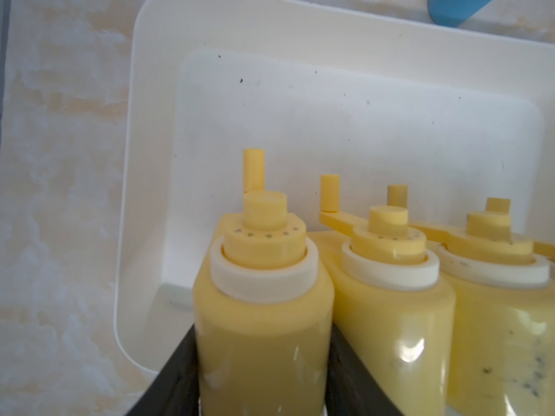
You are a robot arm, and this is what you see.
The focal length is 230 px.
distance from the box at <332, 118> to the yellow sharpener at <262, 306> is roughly thirteen centimetres
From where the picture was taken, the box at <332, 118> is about sixteen centimetres away.
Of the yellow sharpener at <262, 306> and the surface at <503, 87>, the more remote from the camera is the surface at <503, 87>.
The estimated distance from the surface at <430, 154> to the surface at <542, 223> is nine centimetres.
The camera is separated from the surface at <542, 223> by seventeen centimetres.
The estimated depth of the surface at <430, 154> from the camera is sixteen centimetres.
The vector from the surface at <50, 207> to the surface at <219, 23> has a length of sixteen centimetres.
